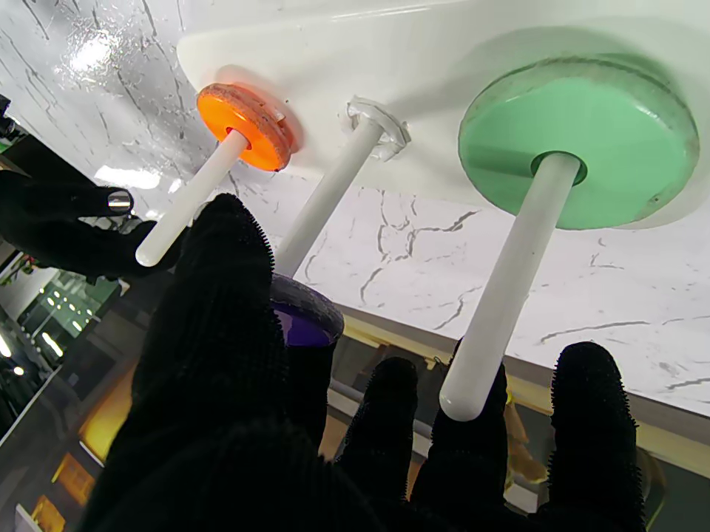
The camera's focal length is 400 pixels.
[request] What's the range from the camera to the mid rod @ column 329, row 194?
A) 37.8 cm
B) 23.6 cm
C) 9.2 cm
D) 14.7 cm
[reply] D
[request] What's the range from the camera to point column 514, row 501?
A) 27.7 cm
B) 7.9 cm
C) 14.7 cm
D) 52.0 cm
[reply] D
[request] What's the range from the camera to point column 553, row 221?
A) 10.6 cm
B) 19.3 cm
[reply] A
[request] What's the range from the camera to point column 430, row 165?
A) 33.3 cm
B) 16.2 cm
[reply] B
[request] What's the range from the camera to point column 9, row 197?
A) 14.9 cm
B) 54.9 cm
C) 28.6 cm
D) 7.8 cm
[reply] C
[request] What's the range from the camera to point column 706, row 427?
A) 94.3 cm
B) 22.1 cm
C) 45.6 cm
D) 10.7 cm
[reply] C
